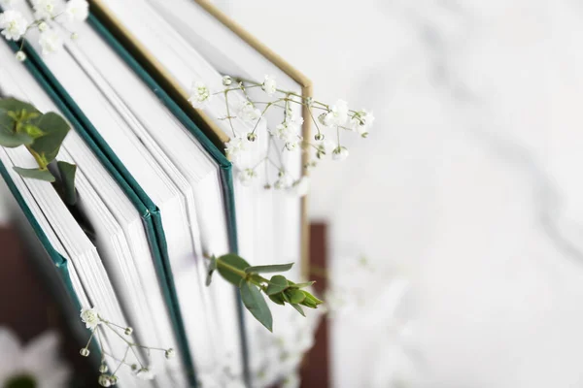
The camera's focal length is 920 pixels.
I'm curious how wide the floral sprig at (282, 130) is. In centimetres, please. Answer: I'd say 4.7 cm.
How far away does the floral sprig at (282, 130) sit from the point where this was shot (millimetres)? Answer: Maybe 425 mm.
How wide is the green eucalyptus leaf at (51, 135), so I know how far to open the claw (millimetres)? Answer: 16 mm, roughly.
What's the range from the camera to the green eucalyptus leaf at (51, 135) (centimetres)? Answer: It's roughly 40.5 cm from the lens.
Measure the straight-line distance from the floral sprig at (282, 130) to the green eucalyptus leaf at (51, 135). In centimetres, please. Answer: roughly 10.3 cm
